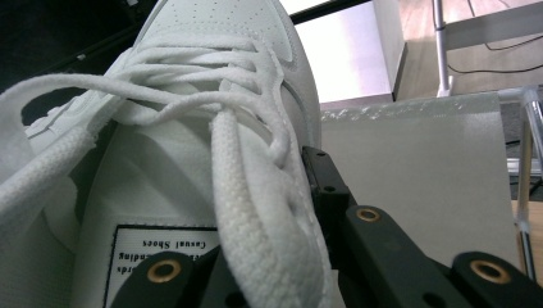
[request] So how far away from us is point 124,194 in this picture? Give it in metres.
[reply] 0.094 m
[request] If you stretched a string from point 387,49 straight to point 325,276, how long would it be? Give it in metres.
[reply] 1.873 m
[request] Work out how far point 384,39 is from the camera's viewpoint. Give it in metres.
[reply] 1.642 m
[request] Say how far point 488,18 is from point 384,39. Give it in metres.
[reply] 0.486 m
